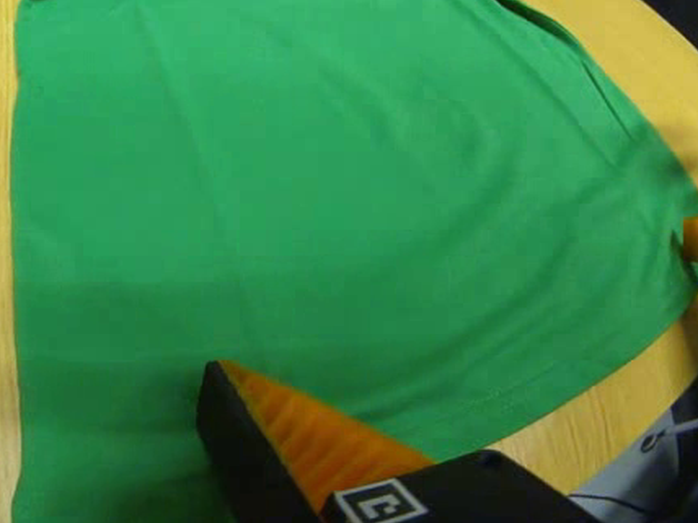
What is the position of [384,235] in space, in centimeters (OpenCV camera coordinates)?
(1.4, -1.1, 21.0)

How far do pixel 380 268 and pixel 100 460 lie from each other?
4.83 inches

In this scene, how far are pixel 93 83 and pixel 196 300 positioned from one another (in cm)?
13.1

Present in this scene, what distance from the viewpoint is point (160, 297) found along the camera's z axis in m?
0.166

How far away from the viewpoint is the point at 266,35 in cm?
26.1

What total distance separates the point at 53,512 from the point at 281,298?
0.108 m

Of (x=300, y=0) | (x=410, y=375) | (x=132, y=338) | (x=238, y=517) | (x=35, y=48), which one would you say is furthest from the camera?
(x=300, y=0)

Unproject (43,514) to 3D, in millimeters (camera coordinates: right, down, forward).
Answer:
(-76, 91, 121)

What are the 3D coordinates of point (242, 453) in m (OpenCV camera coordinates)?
(-0.021, 0.054, 0.122)

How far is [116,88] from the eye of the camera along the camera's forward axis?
208mm

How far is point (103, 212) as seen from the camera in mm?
175

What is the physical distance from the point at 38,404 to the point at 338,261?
0.386 feet

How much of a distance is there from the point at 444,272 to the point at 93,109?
6.69 inches

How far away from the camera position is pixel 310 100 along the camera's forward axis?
240 millimetres

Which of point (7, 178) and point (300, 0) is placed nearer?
point (7, 178)

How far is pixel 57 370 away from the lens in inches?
5.60

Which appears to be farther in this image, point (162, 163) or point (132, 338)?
point (162, 163)

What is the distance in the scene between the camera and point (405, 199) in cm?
22.3

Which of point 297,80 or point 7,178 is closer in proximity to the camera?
point 7,178

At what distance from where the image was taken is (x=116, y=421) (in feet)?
0.467

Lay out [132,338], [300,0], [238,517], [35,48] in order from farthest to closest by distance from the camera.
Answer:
[300,0]
[35,48]
[132,338]
[238,517]

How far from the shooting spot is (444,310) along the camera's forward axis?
202mm

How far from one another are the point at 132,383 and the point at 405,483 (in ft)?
0.313
